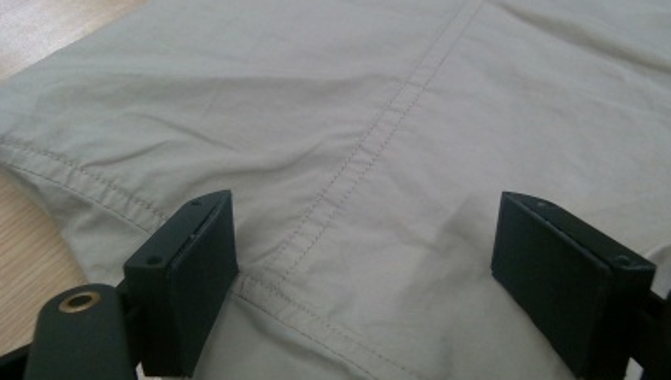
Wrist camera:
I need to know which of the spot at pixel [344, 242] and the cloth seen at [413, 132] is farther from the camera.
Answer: cloth seen at [413, 132]
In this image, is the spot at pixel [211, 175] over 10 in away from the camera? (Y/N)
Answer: N
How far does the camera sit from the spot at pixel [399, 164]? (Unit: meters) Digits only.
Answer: 0.123
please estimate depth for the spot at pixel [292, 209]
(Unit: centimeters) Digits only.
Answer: 11.3
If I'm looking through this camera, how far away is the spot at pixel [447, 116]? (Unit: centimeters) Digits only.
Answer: 13.3
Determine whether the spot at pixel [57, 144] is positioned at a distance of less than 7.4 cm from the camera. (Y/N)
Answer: N
